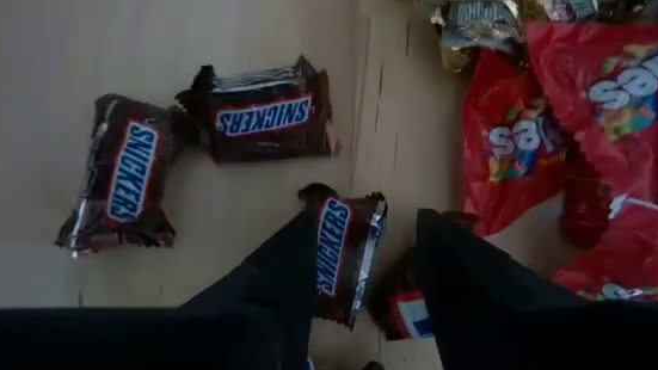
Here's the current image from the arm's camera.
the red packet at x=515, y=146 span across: 3.4 centimeters
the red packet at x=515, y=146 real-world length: 5.7 centimeters
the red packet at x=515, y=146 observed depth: 13.6 centimeters
